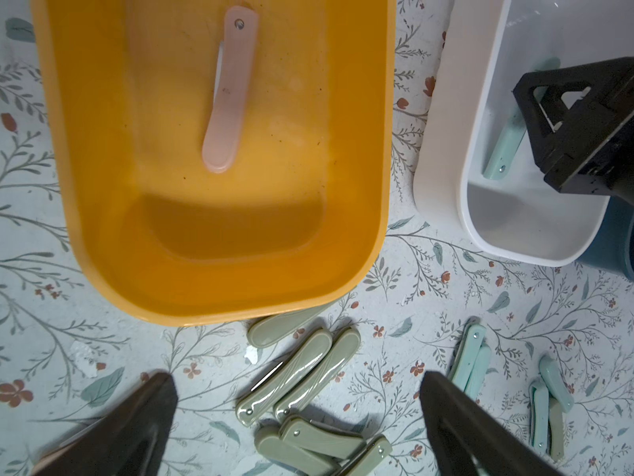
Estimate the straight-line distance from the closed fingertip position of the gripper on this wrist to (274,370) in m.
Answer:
0.146

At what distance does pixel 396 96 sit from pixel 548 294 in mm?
284

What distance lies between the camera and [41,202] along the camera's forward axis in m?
0.158

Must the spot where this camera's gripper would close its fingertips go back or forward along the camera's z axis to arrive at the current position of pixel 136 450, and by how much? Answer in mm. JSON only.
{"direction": "back", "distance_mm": 24}

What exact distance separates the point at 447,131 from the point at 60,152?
230mm

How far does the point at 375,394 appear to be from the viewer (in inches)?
10.45

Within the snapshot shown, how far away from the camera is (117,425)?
6.7 centimetres

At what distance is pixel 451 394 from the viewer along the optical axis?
0.265ft

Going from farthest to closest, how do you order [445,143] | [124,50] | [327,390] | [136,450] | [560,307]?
[560,307] > [327,390] > [445,143] > [124,50] > [136,450]

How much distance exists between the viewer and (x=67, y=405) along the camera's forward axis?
18.0 centimetres

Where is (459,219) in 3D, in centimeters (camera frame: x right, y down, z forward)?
(9.9, -1.2, 19.3)

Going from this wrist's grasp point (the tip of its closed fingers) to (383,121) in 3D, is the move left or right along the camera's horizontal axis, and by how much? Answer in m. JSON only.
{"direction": "right", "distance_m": 0.042}

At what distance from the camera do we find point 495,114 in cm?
25.1

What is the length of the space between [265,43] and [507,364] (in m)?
0.392

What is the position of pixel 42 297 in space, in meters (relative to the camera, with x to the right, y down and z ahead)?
(-0.180, 0.036, 0.166)

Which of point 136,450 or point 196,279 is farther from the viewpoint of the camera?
point 196,279

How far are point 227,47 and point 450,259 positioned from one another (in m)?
0.252

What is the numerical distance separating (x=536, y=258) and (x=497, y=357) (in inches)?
5.87

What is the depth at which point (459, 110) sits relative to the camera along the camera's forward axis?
19.3cm

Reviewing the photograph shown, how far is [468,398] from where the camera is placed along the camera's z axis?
7.8 cm

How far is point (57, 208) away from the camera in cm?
16.1

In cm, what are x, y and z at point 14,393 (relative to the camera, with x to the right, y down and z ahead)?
(-20.3, 9.8, 16.9)

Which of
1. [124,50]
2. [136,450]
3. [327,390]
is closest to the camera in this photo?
[136,450]

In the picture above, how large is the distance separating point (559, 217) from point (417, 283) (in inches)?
5.91

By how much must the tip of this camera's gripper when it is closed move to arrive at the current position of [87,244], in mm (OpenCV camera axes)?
(-99, -47, 20)

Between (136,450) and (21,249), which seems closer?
(136,450)
